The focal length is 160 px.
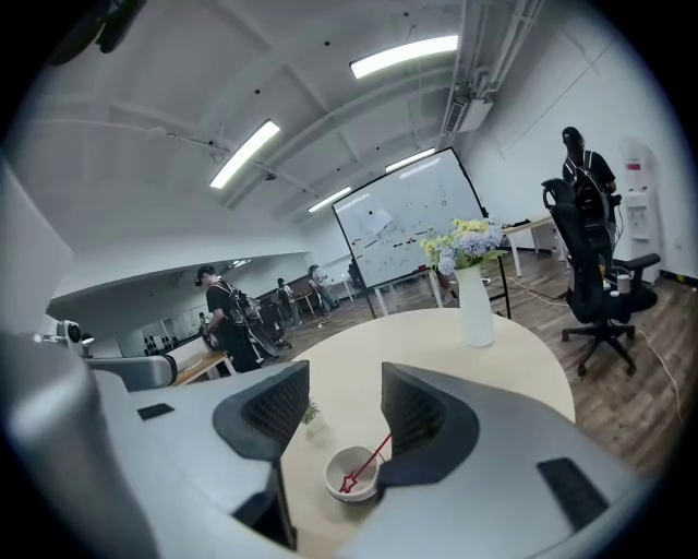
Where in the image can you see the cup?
(356, 472)

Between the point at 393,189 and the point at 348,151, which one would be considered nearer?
the point at 393,189

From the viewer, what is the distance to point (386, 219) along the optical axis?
4.321 feet

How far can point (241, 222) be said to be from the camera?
3.027m

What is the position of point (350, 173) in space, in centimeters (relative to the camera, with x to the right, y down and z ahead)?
(8.9, -248.4, 338.2)

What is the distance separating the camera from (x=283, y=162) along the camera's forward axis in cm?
236.9

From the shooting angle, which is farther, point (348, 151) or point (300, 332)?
point (300, 332)

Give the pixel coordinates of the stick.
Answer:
(372, 455)

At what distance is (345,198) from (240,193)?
8.839ft

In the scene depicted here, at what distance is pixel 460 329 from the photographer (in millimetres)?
498

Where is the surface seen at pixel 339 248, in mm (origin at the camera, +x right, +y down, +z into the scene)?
(-197, -917, 4528)

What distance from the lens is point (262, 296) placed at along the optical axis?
4.659 meters

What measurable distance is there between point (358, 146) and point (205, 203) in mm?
3183

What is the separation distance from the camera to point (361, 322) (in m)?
2.830

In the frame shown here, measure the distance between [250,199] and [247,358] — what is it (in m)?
3.184

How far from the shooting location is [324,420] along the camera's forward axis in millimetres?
333

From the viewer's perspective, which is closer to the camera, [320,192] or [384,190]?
[384,190]

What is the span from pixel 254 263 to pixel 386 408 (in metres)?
5.322

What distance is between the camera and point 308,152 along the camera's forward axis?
2551mm
